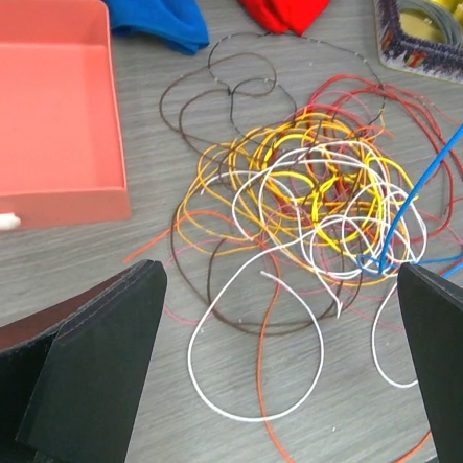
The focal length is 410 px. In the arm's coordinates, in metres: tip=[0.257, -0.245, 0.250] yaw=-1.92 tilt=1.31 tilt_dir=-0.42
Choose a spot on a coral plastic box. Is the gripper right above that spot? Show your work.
Coral plastic box: at (40, 157)
Where the gripper would land: (212, 353)
Error right in the image ≈ -0.166 m
Error up in the image ≈ 0.163 m
Image right, in the arm's axes = (cos(yaw), sin(yaw)) = (cos(-1.92), sin(-1.92)) = (-0.342, -0.940)
Image up, in the arm's axes = (-sin(yaw), cos(yaw)) = (0.940, -0.342)
Move = error right × image right + error up × image up = -0.166 × (-0.342, -0.940) + 0.163 × (0.940, -0.342) = (0.210, 0.100) m
New position = tip + move = (0.257, -0.245) + (0.210, 0.100) = (0.467, -0.145) m
Length of the move = √(0.210² + 0.100²) = 0.233 m
Lined up (within 0.02 m)? 0.233 ≥ 0.02, so no
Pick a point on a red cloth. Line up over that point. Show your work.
Red cloth: at (285, 2)
Where the gripper would land: (212, 353)
Error right in the image ≈ 0.052 m
Error up in the image ≈ 0.389 m
Image right, in the arm's axes = (cos(yaw), sin(yaw)) = (cos(-1.92), sin(-1.92)) = (-0.342, -0.940)
Image up, in the arm's axes = (-sin(yaw), cos(yaw)) = (0.940, -0.342)
Move = error right × image right + error up × image up = 0.052 × (-0.342, -0.940) + 0.389 × (0.940, -0.342) = (0.348, -0.182) m
New position = tip + move = (0.257, -0.245) + (0.348, -0.182) = (0.605, -0.427) m
Length of the move = √(0.348² + (-0.182)²) = 0.393 m
Lined up before the move (within 0.02 m)? 0.393 ≥ 0.02, so no
